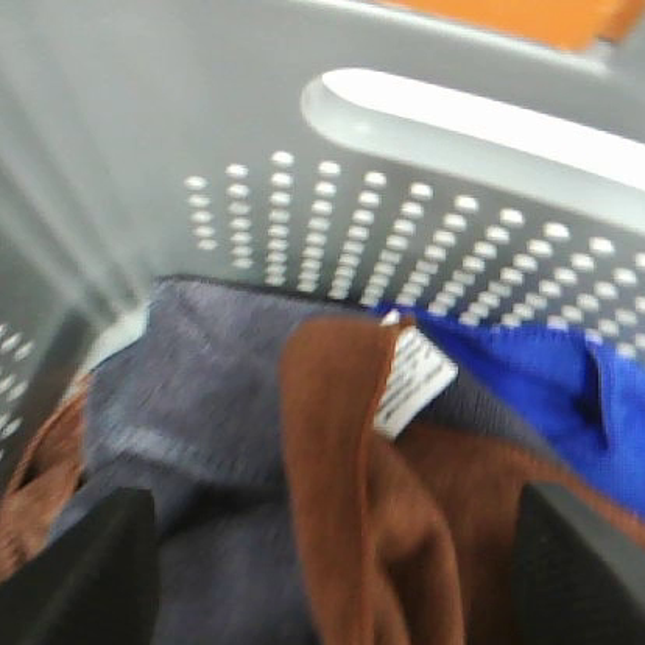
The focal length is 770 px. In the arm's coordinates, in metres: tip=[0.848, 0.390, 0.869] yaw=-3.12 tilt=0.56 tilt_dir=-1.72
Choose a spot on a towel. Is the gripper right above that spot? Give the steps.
Towel: pixel (360, 532)
Going straight down, the gripper lands at: (303, 526)
Gap right in the image ≈ 0.012 m
Gap up in the image ≈ -0.001 m
Image right, in the arm's axes = (cos(yaw), sin(yaw)) = (cos(-3.12), sin(-3.12)) = (-1.000, -0.022)
Image up, in the arm's axes = (-sin(yaw), cos(yaw)) = (0.022, -1.000)
Move = gap right * image right + gap up * image up = 0.012 * (-1.000, -0.022) + (-0.001) * (0.022, -1.000) = (-0.012, 0.001) m
Goal = tip + move = (0.848, 0.390) + (-0.012, 0.001) = (0.836, 0.391) m
Length of the move = sqrt((-0.012)^2 + 0.001^2) = 0.012 m
Lined up (within 0.02 m)? 0.012 < 0.02, so yes
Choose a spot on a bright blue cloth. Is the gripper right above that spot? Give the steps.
Bright blue cloth: pixel (633, 412)
Going straight down, the gripper lands at: (303, 526)
Gap right in the image ≈ 0.098 m
Gap up in the image ≈ 0.031 m
Image right, in the arm's axes = (cos(yaw), sin(yaw)) = (cos(-3.12), sin(-3.12)) = (-1.000, -0.022)
Image up, in the arm's axes = (-sin(yaw), cos(yaw)) = (0.022, -1.000)
Move = gap right * image right + gap up * image up = 0.098 * (-1.000, -0.022) + 0.031 * (0.022, -1.000) = (-0.097, -0.033) m
Goal = tip + move = (0.848, 0.390) + (-0.097, -0.033) = (0.751, 0.357) m
Length of the move = sqrt((-0.097)^2 + (-0.033)^2) = 0.102 m
Lined up (within 0.02 m)? 0.102 >= 0.02, so no
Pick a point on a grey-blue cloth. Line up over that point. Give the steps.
Grey-blue cloth: pixel (204, 452)
Going straight down, the gripper lands at: (303, 526)
Gap right in the image ≈ -0.024 m
Gap up in the image ≈ 0.017 m
Image right, in the arm's axes = (cos(yaw), sin(yaw)) = (cos(-3.12), sin(-3.12)) = (-1.000, -0.022)
Image up, in the arm's axes = (-sin(yaw), cos(yaw)) = (0.022, -1.000)
Move = gap right * image right + gap up * image up = -0.024 * (-1.000, -0.022) + 0.017 * (0.022, -1.000) = (0.024, -0.016) m
Goal = tip + move = (0.848, 0.390) + (0.024, -0.016) = (0.872, 0.374) m
Length of the move = sqrt(0.024^2 + (-0.016)^2) = 0.029 m
Lined up already (within 0.02 m)? 0.029 >= 0.02, so no
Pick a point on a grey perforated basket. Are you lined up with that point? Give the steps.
Grey perforated basket: pixel (493, 204)
Going straight down, the gripper lands at: (303, 526)
Gap right in the image ≈ 0.036 m
Gap up in the image ≈ 0.067 m
Image right, in the arm's axes = (cos(yaw), sin(yaw)) = (cos(-3.12), sin(-3.12)) = (-1.000, -0.022)
Image up, in the arm's axes = (-sin(yaw), cos(yaw)) = (0.022, -1.000)
Move = gap right * image right + gap up * image up = 0.036 * (-1.000, -0.022) + 0.067 * (0.022, -1.000) = (-0.035, -0.068) m
Goal = tip + move = (0.848, 0.390) + (-0.035, -0.068) = (0.813, 0.322) m
Length of the move = sqrt((-0.035)^2 + (-0.068)^2) = 0.076 m
Lined up (within 0.02 m)? 0.076 >= 0.02, so no
